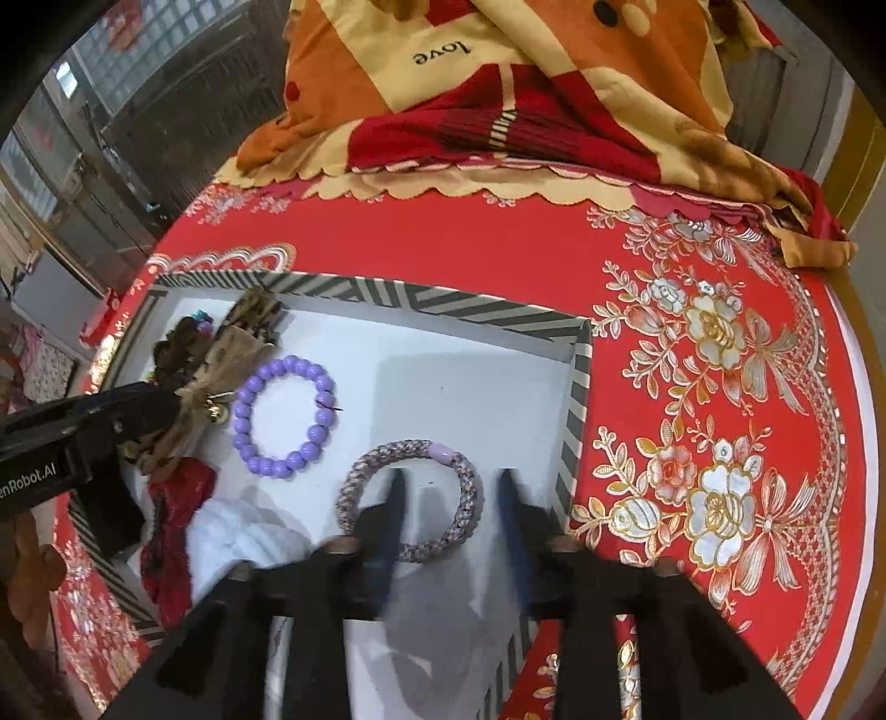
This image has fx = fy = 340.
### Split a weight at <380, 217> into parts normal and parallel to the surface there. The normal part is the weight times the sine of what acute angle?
90 deg.

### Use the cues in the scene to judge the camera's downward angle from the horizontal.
61 deg.

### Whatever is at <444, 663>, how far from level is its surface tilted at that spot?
1 deg.

